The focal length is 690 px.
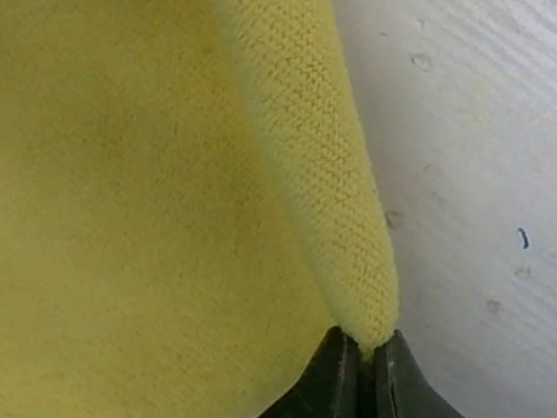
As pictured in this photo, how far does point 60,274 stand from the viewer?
0.16 meters

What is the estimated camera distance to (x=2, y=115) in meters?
0.16

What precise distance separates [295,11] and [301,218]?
0.128 ft

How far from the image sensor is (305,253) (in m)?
0.15

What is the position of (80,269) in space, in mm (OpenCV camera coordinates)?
(-45, 14, 163)

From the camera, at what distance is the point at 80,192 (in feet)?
0.52

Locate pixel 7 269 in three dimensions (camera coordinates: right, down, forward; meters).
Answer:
(-0.061, 0.014, 0.165)

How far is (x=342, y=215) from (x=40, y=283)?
7.5 centimetres

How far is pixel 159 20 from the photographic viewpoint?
0.497 feet

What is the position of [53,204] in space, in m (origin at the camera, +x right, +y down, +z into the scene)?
(-0.050, -0.001, 0.161)

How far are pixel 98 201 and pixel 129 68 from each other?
0.03 metres

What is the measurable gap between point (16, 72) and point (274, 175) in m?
0.06

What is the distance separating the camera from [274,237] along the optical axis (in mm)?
152

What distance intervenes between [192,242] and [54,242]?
0.03 meters

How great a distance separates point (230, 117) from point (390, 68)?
0.120 feet

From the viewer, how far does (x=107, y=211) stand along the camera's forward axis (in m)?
0.16

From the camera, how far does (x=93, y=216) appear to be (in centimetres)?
16.0

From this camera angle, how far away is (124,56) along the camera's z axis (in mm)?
153
